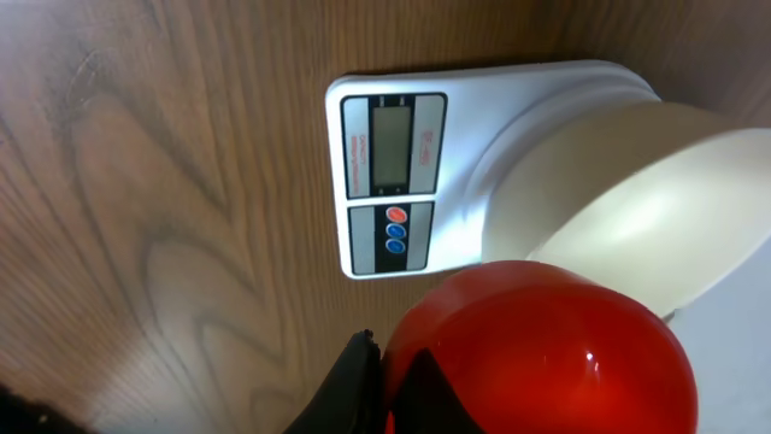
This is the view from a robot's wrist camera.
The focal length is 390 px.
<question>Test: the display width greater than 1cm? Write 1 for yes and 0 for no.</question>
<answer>1</answer>
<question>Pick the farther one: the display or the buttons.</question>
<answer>The buttons</answer>
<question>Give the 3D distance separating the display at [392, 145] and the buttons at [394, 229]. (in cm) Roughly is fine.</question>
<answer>7cm</answer>
